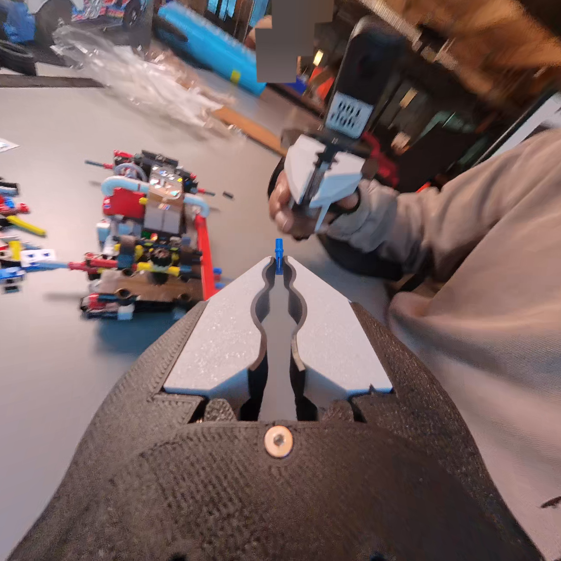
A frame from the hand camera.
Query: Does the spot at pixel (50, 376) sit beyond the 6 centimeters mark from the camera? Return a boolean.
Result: true
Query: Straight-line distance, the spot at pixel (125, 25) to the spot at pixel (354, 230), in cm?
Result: I'd say 59.9 centimeters.
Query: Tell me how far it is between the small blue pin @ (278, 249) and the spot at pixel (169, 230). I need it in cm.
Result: ~8.0 centimeters
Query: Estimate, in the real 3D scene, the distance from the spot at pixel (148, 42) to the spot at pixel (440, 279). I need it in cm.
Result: Around 76.5 centimeters.
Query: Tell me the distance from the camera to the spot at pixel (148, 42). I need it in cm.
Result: About 51.3 centimeters from the camera.
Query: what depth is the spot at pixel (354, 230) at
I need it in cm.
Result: It's roughly 33.2 centimeters from the lens.
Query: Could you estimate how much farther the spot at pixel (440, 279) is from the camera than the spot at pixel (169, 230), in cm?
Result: About 21.5 centimeters further away.
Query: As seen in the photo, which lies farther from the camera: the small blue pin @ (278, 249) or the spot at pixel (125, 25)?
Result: The spot at pixel (125, 25) lies farther out.
